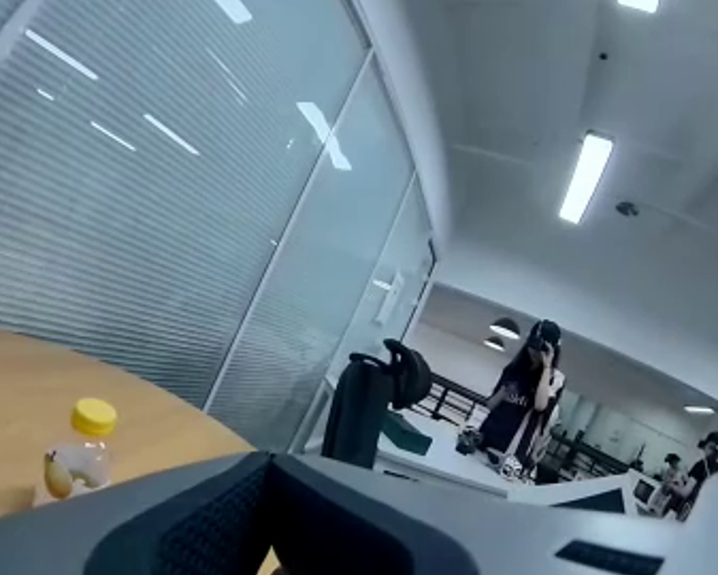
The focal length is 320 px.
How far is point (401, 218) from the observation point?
2.591m

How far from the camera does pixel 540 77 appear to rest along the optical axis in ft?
7.803

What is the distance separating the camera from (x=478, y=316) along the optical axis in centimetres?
475.7

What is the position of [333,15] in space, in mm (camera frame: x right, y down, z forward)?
(-45, -1152, 1153)

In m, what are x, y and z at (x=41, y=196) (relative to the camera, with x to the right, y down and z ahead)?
(-0.691, -0.219, 0.485)

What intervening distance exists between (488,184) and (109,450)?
4.497m

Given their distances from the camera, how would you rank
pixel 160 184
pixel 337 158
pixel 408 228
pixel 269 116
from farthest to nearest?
1. pixel 408 228
2. pixel 337 158
3. pixel 269 116
4. pixel 160 184

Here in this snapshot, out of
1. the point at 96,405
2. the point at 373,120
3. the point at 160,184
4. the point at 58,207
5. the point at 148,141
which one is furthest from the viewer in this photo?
the point at 373,120

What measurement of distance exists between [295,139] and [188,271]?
67.8 cm

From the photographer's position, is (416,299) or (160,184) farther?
(416,299)

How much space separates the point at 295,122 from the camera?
1175 mm

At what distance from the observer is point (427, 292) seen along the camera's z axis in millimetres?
4427

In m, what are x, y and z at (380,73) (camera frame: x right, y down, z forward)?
(0.164, -1.162, 1.620)

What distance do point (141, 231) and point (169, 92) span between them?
0.397 m

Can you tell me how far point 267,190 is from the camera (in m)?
1.164

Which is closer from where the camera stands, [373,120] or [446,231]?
[373,120]

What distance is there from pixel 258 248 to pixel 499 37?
2526mm

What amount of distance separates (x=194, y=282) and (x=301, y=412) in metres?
1.477

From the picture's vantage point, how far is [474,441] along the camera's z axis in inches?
62.11

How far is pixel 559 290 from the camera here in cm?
412.2

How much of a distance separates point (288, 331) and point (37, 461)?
137.5 centimetres

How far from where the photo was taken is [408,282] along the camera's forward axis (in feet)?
11.186

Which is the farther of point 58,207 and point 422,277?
point 422,277
